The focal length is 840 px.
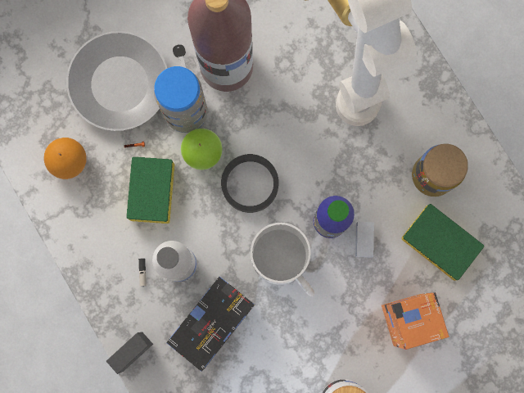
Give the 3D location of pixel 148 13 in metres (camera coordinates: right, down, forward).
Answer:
(-0.189, -0.305, 1.408)

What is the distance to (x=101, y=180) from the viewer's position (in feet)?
4.499

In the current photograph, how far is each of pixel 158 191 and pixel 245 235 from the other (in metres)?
0.156

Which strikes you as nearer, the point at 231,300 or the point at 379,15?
the point at 379,15

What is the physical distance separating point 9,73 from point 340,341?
69.5cm

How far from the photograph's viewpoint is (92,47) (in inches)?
54.37

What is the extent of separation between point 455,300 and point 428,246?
99mm

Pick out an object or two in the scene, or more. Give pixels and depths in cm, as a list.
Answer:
- box (129,352): 127.5 cm
- plate (115,80): 138.9 cm

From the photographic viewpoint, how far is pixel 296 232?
1312 mm

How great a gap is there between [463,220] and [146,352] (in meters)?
0.548

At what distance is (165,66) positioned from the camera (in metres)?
1.371

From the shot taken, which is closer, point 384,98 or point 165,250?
point 165,250

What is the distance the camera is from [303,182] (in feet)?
4.496

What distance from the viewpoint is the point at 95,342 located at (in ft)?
7.224

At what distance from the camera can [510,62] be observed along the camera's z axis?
2300 mm

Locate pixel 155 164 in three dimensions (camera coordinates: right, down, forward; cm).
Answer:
(-16.8, -5.0, 133.6)

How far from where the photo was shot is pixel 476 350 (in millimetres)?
1334

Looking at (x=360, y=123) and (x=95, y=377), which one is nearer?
(x=360, y=123)
